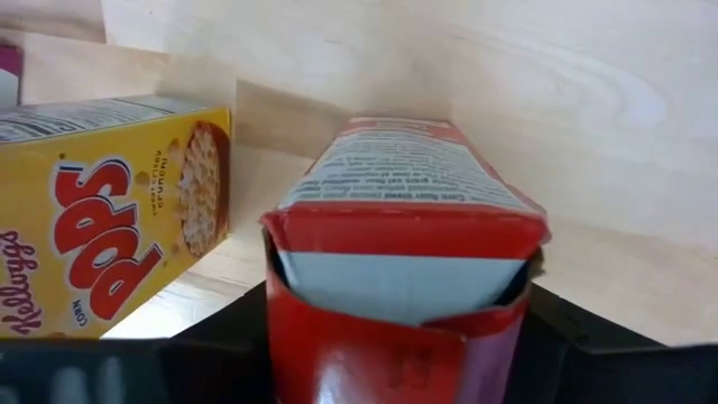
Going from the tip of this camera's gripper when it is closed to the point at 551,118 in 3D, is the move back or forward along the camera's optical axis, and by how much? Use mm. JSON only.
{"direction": "forward", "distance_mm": 39}

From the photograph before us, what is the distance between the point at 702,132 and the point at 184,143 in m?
0.206

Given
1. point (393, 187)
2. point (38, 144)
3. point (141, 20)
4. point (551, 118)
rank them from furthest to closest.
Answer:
point (141, 20), point (551, 118), point (38, 144), point (393, 187)

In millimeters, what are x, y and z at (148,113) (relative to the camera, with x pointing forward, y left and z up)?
(141, 83, 36)

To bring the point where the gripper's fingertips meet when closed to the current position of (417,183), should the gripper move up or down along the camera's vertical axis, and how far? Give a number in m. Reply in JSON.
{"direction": "up", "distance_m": 0.023}

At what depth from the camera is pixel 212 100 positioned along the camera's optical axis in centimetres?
17.8

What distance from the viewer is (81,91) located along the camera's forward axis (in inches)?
7.56

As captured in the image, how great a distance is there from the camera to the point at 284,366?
0.059m

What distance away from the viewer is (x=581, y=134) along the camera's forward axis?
0.148 m

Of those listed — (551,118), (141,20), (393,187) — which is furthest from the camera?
(141,20)

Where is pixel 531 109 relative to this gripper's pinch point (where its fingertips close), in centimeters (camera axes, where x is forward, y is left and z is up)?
(4.0, -6.0, 5.9)

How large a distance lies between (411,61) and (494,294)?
0.402 ft

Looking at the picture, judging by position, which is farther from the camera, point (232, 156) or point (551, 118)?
point (232, 156)

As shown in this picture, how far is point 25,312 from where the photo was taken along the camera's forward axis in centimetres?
10.0

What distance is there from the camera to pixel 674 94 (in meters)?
0.137

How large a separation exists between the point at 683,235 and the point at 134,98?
0.830ft

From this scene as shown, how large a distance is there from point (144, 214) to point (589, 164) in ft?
0.590

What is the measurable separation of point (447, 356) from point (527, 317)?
23 millimetres

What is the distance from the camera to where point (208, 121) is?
6.45 inches

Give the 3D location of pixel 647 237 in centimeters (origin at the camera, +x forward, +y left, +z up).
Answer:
(15.7, -12.5, -1.4)

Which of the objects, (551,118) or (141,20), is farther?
(141,20)

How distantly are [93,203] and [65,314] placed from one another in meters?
0.036

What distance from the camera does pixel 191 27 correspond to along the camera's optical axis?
0.168 meters

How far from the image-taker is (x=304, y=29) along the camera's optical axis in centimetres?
15.8

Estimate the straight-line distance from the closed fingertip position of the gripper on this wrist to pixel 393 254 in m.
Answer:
0.056

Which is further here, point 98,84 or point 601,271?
point 98,84

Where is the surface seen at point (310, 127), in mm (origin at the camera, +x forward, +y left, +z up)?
(172, 24, 37)
